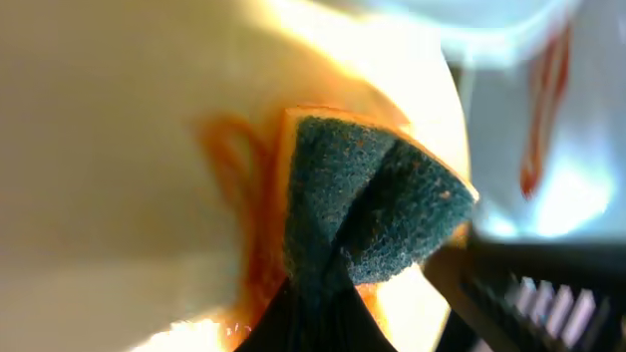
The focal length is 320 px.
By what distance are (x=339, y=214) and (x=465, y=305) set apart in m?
0.07

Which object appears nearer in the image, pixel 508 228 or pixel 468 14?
pixel 468 14

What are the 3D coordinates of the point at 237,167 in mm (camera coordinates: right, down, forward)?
(-22, -3, 94)

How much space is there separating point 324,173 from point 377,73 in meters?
0.04

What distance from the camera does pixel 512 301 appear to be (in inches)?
4.63

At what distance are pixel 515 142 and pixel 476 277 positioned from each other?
8.6 cm

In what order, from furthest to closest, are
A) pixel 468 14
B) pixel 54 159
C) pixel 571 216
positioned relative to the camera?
pixel 571 216 → pixel 468 14 → pixel 54 159

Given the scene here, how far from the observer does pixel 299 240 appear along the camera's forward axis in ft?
0.31

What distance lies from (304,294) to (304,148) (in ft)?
0.13

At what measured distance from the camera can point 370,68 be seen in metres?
0.11

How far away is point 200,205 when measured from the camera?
0.09 metres

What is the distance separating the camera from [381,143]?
9.7 centimetres

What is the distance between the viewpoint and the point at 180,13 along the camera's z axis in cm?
7.0

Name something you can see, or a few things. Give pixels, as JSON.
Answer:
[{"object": "sponge", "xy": [368, 211]}]

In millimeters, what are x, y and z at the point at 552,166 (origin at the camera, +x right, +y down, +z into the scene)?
(141, -6, 188)

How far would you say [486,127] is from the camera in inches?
5.88

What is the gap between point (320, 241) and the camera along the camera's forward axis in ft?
0.32

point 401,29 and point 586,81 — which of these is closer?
point 401,29
